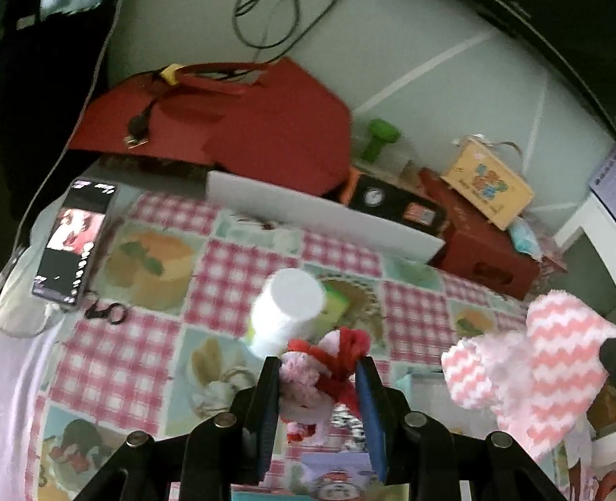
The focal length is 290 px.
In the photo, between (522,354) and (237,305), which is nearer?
(522,354)

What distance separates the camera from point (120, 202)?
1.153ft

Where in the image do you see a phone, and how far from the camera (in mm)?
[72,245], 258 mm

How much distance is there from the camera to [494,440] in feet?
0.185

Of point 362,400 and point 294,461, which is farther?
point 294,461

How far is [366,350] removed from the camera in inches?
4.79

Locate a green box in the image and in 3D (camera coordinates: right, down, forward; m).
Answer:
[336,299], at (0.033, 0.057, 0.337)

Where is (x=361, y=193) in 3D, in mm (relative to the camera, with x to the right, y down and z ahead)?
(79, -86, 428)

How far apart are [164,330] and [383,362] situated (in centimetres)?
25.2

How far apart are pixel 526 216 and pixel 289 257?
0.745 meters

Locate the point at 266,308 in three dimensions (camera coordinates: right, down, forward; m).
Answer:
(-0.033, 0.046, 0.226)

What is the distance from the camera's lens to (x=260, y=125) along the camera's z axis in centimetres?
37.2

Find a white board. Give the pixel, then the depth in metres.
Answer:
[317, 211], 0.445 metres

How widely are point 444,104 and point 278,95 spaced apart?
15.91 inches

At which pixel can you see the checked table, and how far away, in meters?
(117, 372), 0.220 meters

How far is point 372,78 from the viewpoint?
56.1 centimetres

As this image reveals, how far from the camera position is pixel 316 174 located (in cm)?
41.4

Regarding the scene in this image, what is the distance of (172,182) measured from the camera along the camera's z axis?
0.530m

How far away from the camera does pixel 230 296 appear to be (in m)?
0.320

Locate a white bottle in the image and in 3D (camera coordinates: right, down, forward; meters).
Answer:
(286,310), at (-0.016, 0.045, 0.217)

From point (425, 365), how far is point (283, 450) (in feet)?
0.695
